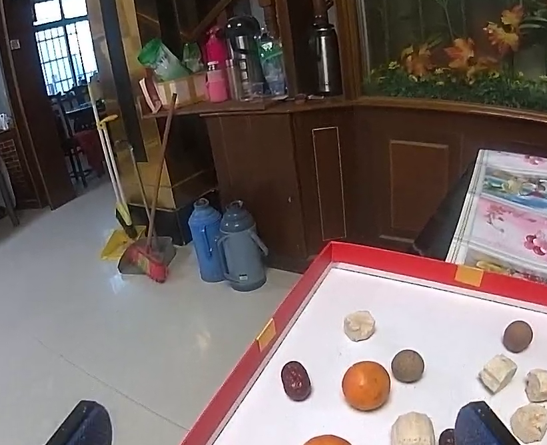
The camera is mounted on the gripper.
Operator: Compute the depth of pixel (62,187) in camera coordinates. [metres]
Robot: 3.380 metres
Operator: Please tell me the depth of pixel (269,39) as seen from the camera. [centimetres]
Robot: 165.0 centimetres
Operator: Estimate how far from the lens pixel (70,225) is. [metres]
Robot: 2.837 metres
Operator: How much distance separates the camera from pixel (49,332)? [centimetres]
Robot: 166.1 centimetres
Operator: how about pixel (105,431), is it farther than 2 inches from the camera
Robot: yep
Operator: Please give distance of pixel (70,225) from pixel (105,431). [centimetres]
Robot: 311.6 centimetres
